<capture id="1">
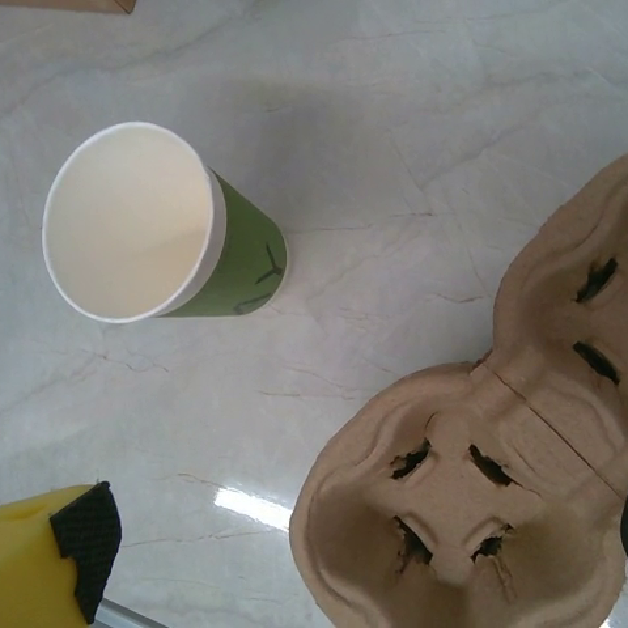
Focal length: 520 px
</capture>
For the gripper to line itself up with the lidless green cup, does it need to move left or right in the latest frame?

left

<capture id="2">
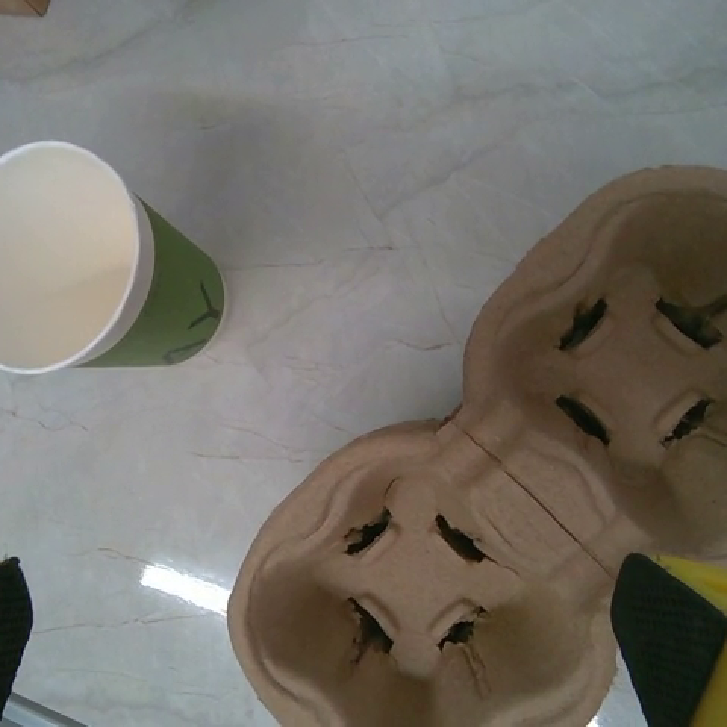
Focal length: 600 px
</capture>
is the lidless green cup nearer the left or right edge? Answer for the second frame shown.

left

